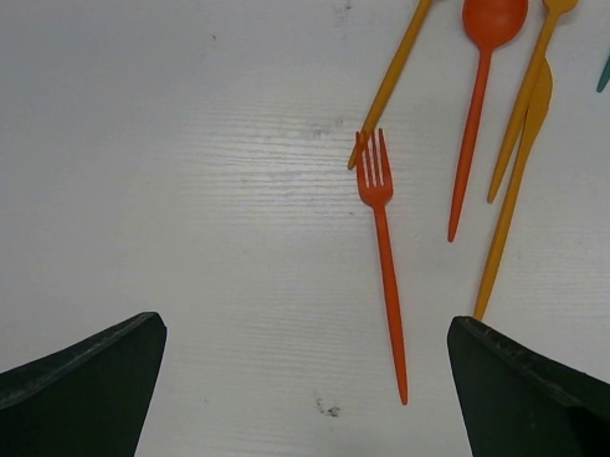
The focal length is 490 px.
Turn the image upside down: which of the orange knife at x=507, y=212 or the orange spoon at x=409, y=51 would now appear lower? the orange spoon
If the picture were flipped upside down, would the orange knife at x=507, y=212 be above the orange spoon at x=409, y=51? yes
Suppose two grippers wait at opposite side edges of the image. Which one, right or left, has the longer reach to the red spoon at x=490, y=20? left
Sweeping your gaze from the left side of the picture, which of the orange fork at x=548, y=27 or the orange spoon at x=409, y=51 would you notice later? the orange fork
If the camera were centred on the orange fork at x=548, y=27 and should pan to centre the red fork at x=384, y=263, which pan direction would be an error, right or left? right
Sweeping the red fork at x=384, y=263 closer to the red spoon at x=490, y=20: fingers go on which side of the red fork at x=384, y=263, right or left, in the camera view? left
